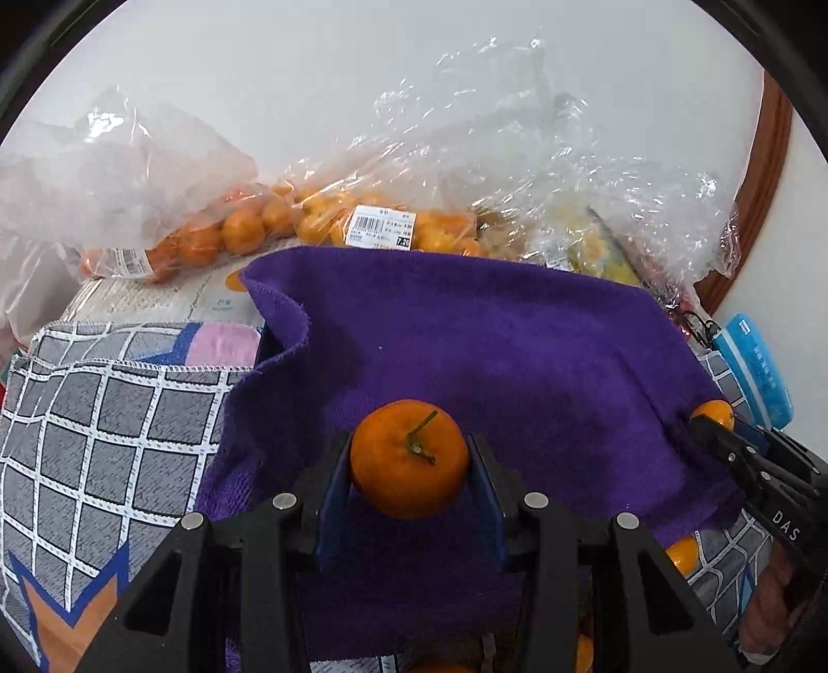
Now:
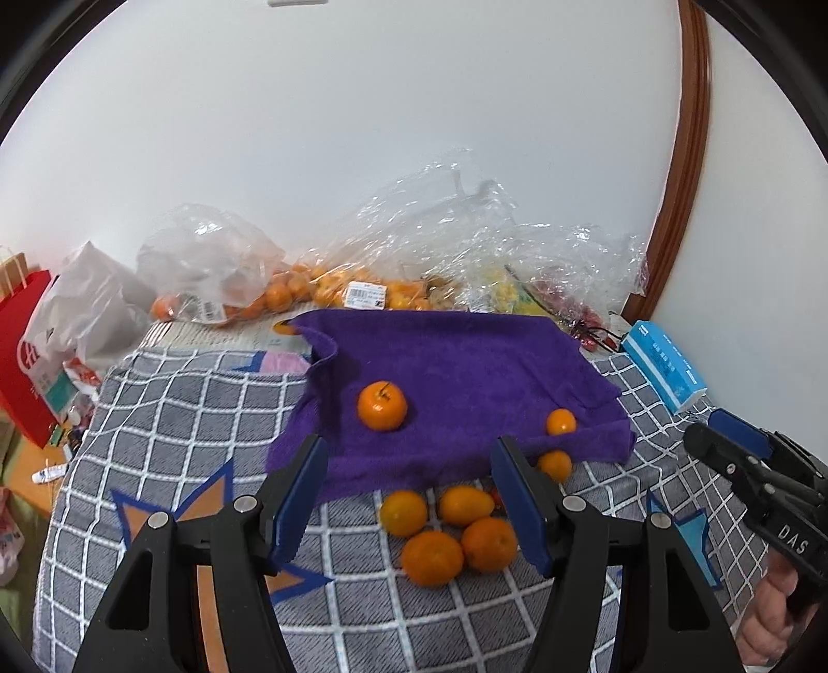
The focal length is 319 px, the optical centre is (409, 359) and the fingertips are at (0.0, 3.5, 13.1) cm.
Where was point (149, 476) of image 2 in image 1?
[40, 542]
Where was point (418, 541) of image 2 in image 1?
out of view
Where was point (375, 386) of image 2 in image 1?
[394, 413]
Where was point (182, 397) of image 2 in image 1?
[70, 413]
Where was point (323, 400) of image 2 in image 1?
[278, 442]
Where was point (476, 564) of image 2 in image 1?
out of view
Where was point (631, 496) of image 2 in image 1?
[735, 575]
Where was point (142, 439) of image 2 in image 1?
[28, 481]
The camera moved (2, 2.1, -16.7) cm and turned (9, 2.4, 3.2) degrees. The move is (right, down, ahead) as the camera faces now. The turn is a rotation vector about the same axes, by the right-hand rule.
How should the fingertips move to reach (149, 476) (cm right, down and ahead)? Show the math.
In image 1: (40, 542)
Lens distortion: too large to triangulate
Depth by eye ~ 19.2 cm
Right of the camera ~ -22.3 cm
Down from the camera ~ 10.0 cm
From the fingertips = (right, down, depth) - fingertips = (-22.3, 10.0, 19.2) - (0.0, 3.5, 13.1) = (-22.3, 6.5, 6.1) cm
Between the fingers? no
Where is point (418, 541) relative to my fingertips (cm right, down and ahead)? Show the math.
In image 1: out of view, so can't triangulate
Depth by eye ~ 18.4 cm
Right of the camera ~ 0.6 cm
Down from the camera ~ 11.8 cm
From the fingertips = (right, down, depth) - fingertips = (0.6, 11.8, 18.4) - (0.0, 3.5, 13.1) = (0.6, 8.3, 5.3) cm
Between the fingers? no
